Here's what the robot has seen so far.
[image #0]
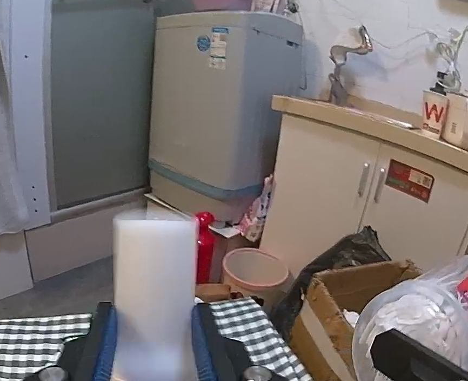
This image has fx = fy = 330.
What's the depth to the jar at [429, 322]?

Approximately 10.9 centimeters

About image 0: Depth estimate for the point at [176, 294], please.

Approximately 11.5 centimeters

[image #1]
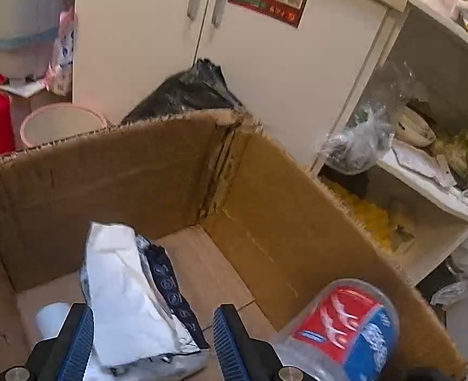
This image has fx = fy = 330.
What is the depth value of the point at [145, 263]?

Approximately 25.4 centimeters

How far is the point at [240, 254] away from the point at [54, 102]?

Approximately 82.7 centimeters

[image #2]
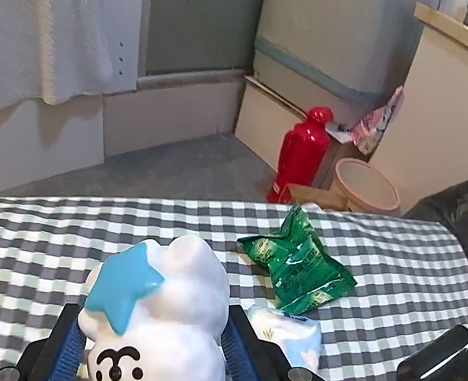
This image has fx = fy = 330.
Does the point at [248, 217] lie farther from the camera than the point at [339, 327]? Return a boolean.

True

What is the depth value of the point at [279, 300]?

Approximately 22.8 centimeters

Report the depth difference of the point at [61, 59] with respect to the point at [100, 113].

Approximately -24.3 centimeters

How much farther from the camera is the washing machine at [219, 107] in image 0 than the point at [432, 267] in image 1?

24.6 centimeters

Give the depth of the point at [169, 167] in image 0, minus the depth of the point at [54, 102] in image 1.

46.5 centimeters

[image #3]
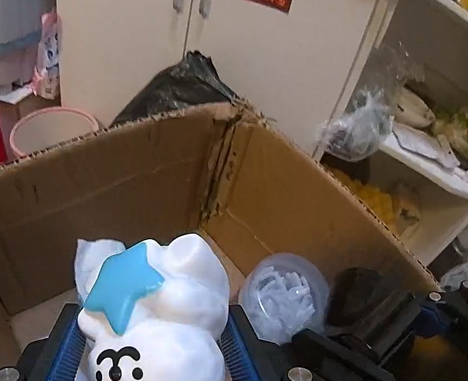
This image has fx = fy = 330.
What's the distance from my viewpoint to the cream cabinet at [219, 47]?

Approximately 64.6 centimeters

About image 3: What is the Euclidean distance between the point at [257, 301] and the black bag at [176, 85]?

Approximately 50.7 centimeters

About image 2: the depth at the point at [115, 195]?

Approximately 100.8 centimeters

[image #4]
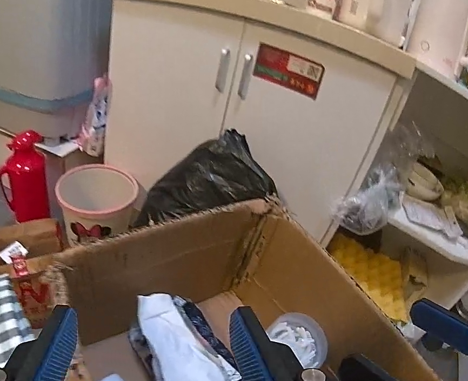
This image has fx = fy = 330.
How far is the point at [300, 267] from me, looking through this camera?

Approximately 32.1 centimeters

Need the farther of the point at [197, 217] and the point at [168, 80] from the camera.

The point at [168, 80]

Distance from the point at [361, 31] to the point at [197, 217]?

Approximately 53.6 centimeters

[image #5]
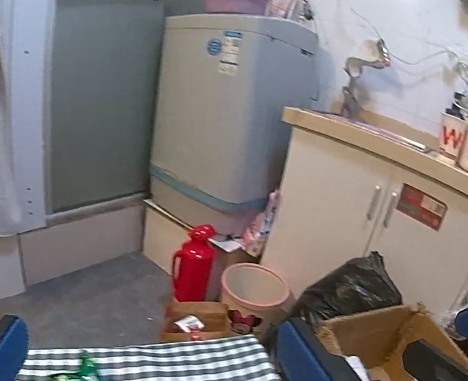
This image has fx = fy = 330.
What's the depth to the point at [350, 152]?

Approximately 94.9 centimeters

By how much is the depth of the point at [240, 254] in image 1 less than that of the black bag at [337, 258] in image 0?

63.5 centimeters

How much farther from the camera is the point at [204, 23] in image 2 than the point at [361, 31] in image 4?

49.3 centimeters

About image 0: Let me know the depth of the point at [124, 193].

Approximately 142.3 centimeters

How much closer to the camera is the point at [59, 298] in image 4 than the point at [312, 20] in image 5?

114.6 centimeters

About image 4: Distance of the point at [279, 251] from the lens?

Approximately 34.0 centimeters

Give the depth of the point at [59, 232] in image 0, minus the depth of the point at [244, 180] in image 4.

47.6 centimeters

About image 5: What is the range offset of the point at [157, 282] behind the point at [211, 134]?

Approximately 22.1 centimeters

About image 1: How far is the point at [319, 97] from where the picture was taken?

Approximately 67.0 centimeters

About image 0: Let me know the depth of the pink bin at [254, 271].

Approximately 120.0 centimeters

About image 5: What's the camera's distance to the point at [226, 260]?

Approximately 118.8 centimeters

